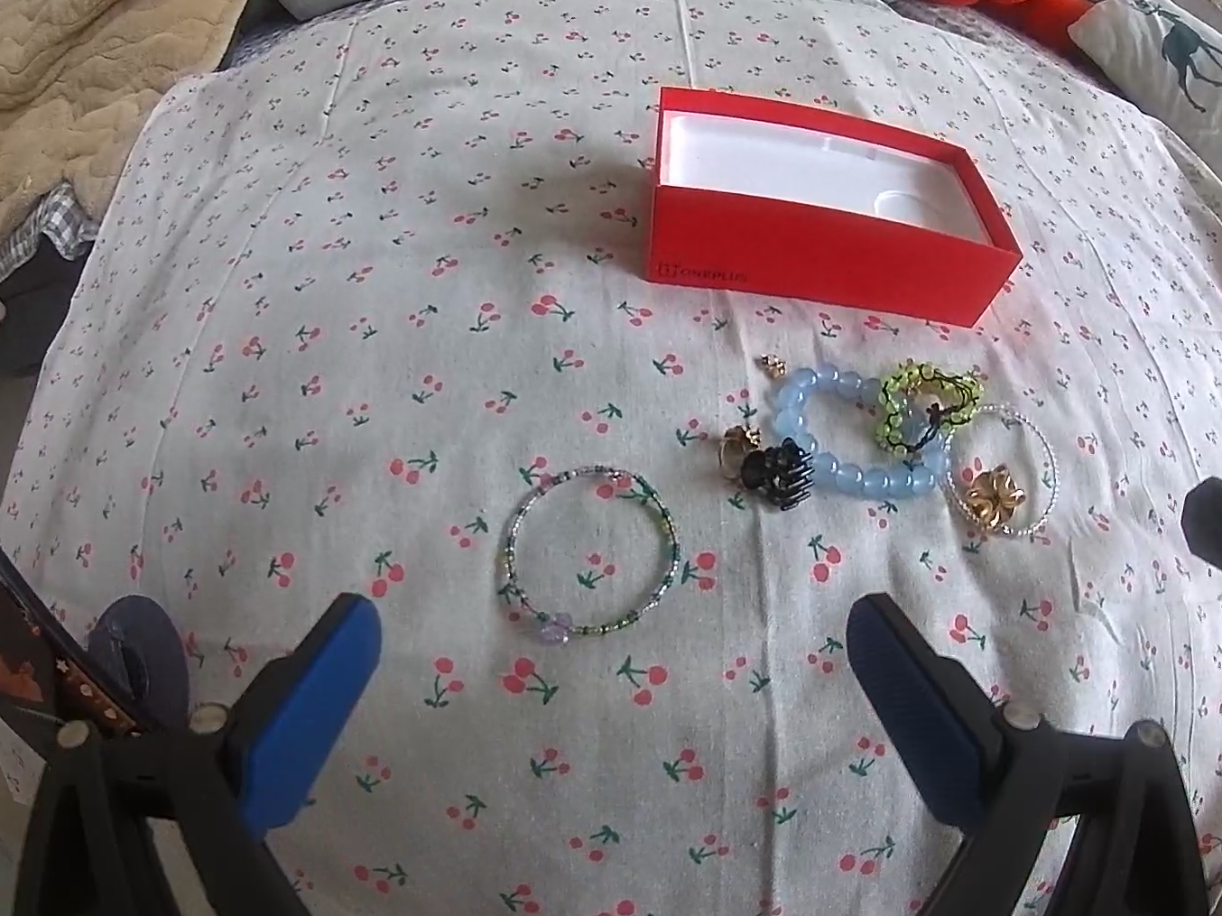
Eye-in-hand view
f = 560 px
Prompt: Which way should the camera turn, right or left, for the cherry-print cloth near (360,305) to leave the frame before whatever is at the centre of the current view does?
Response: right

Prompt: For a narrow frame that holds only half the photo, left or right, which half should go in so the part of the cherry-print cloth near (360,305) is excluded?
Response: right

